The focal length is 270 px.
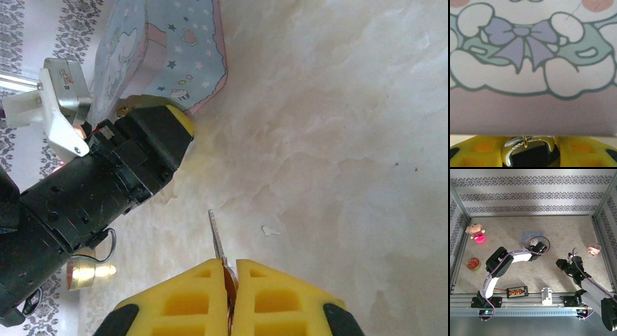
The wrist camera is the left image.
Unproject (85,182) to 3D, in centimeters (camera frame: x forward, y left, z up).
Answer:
(19.1, 9.8, -1.1)

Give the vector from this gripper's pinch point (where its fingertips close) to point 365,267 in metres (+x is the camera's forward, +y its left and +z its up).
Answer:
(0.036, -0.066, -0.012)

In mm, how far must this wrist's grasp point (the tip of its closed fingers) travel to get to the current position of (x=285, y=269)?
88

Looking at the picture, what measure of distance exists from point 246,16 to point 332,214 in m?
0.174

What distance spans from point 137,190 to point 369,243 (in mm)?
156

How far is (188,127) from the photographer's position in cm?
23.3

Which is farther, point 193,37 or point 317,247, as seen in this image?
point 193,37

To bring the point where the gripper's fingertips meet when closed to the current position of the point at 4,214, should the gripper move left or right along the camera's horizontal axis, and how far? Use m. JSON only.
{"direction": "left", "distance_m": 0.123}

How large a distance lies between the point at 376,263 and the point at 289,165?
73mm

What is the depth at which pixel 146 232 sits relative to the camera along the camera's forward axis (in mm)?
354

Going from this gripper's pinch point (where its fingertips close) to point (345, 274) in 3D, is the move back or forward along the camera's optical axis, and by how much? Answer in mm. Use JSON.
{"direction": "forward", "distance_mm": 44}

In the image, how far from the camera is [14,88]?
0.753 meters

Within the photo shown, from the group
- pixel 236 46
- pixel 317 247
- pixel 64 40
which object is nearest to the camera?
pixel 317 247

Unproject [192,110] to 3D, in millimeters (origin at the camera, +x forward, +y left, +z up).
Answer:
(241, 29, 51)

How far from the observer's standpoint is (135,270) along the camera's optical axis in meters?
0.376

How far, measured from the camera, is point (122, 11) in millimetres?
236

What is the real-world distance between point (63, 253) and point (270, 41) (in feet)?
0.672

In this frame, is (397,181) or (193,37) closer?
(397,181)

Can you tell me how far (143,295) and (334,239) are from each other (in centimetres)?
10.9

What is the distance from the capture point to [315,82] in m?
0.163

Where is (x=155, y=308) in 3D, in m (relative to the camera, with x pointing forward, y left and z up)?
(0.063, 0.016, -0.033)

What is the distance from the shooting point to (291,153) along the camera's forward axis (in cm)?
17.2

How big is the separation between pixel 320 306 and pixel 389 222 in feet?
0.264

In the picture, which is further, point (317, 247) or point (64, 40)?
point (64, 40)

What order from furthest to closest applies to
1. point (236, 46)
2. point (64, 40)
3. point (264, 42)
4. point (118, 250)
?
1. point (64, 40)
2. point (118, 250)
3. point (236, 46)
4. point (264, 42)

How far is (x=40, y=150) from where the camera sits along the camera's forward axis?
768 mm

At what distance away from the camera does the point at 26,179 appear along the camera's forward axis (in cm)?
72.8
